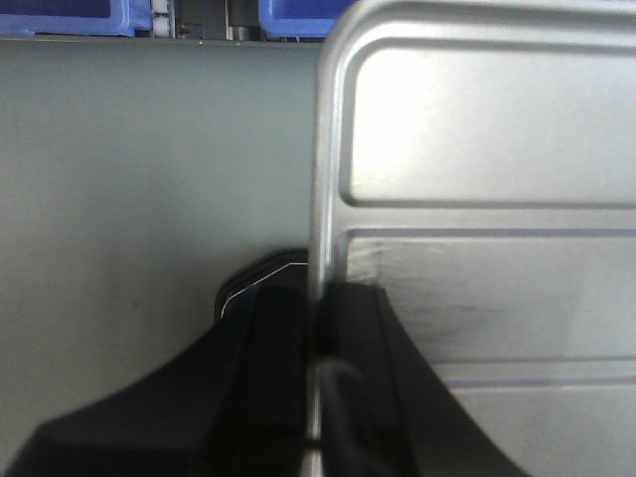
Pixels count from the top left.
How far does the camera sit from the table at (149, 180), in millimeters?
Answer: Looks like 919 millimeters.
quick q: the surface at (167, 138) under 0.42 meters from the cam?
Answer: no
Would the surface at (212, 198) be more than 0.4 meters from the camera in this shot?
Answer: yes
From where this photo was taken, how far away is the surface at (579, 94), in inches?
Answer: Roughly 4.7 inches.
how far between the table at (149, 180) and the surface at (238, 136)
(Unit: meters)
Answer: About 0.186 meters, straight-line.
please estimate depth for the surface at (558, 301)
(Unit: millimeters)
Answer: I'd say 135 millimeters.
